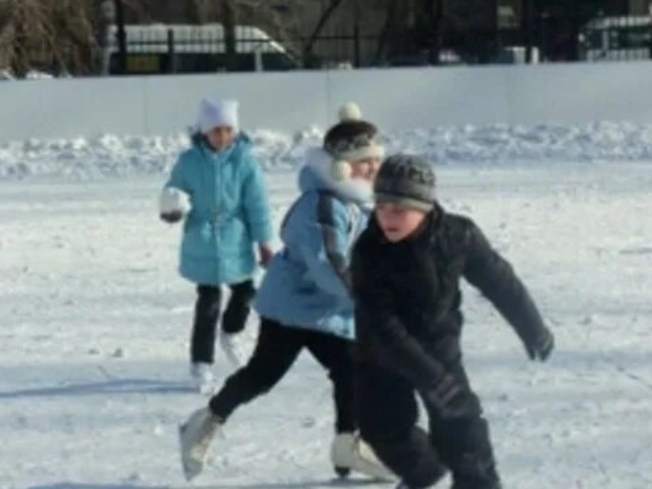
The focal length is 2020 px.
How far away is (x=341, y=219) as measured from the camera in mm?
6214

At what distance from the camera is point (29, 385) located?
8.95 m

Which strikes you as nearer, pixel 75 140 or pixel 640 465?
pixel 640 465

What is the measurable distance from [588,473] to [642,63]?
17953 millimetres

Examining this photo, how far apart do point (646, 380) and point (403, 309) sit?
3434 millimetres

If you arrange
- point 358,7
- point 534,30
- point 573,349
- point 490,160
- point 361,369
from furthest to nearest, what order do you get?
point 358,7, point 534,30, point 490,160, point 573,349, point 361,369

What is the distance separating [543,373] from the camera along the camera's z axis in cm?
889

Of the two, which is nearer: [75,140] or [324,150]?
[324,150]

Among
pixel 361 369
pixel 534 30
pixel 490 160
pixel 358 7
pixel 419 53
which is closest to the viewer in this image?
pixel 361 369

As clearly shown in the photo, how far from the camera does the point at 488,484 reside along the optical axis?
5.55 meters

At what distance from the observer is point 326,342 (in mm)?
6511

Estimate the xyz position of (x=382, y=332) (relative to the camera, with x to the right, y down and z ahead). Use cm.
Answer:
(15, 23, 538)

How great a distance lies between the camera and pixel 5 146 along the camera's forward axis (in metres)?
23.4

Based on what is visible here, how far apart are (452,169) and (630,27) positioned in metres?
16.6

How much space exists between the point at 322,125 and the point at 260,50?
7.41m

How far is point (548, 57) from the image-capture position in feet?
101

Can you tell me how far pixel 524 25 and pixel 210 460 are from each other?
79.6 ft

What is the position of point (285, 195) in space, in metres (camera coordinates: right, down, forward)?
(-0.36, -0.43, 17.86)

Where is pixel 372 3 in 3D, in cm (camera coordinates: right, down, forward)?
(106, -552, 4644)

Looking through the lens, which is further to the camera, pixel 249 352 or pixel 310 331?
pixel 249 352

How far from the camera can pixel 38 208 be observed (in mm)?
17692

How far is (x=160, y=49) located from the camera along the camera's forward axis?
98.5 ft

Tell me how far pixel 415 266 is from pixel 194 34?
31.6 meters
